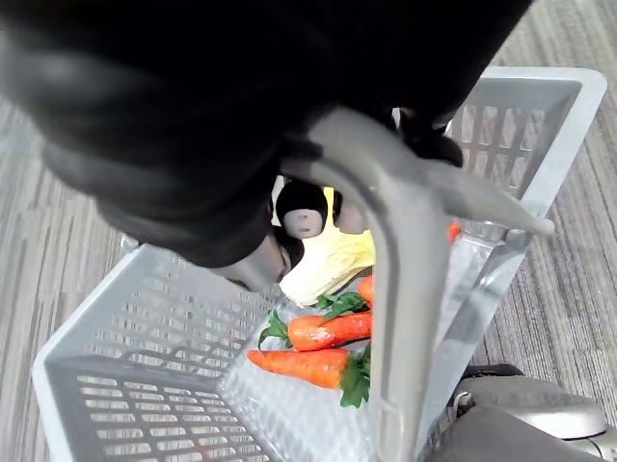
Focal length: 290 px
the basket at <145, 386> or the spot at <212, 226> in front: spot at <212, 226>
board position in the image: not in this picture
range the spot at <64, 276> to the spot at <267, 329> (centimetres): 72.6
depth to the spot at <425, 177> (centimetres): 6.1
